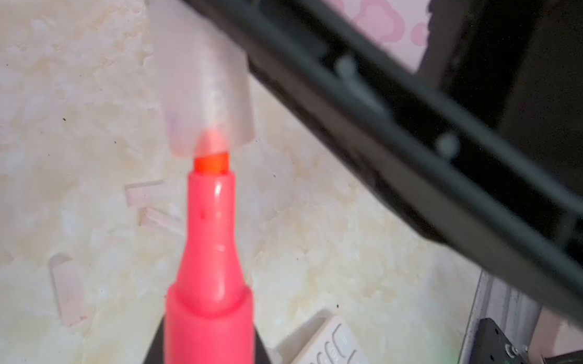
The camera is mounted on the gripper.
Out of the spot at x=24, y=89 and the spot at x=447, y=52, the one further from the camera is the spot at x=24, y=89.
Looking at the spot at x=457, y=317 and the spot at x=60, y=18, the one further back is the spot at x=457, y=317.
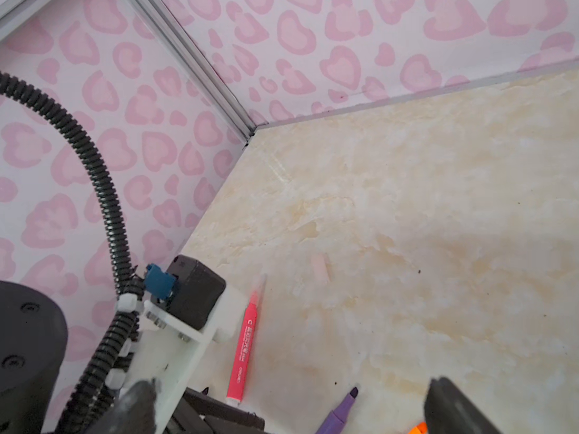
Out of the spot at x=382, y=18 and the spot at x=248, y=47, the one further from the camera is the spot at x=248, y=47.
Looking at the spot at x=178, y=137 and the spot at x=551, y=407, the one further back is the spot at x=178, y=137.
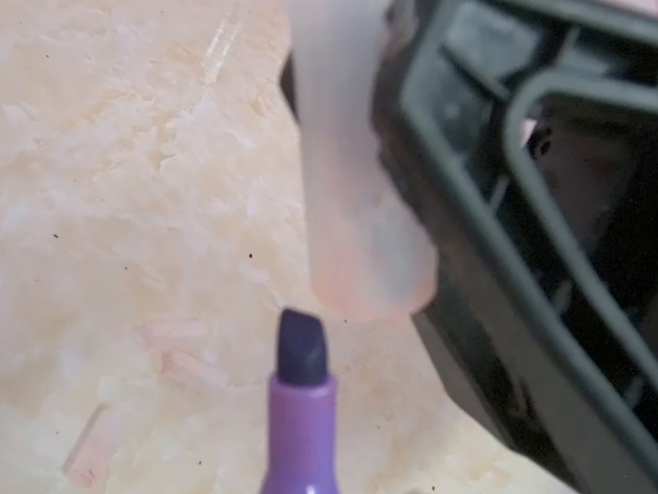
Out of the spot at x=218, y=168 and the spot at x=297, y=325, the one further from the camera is the spot at x=218, y=168.
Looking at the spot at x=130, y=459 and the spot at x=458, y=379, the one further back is the spot at x=130, y=459.
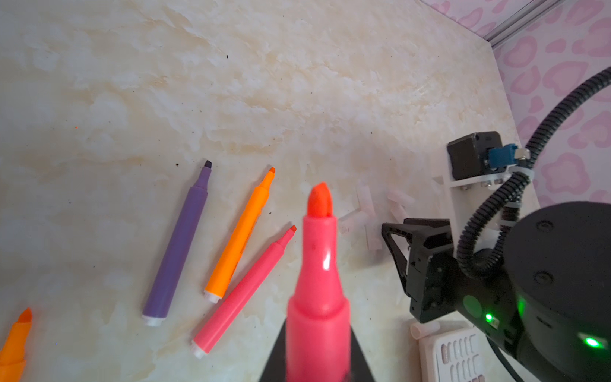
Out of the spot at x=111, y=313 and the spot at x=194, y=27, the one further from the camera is the spot at x=194, y=27.
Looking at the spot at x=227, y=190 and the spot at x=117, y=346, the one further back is the spot at x=227, y=190.
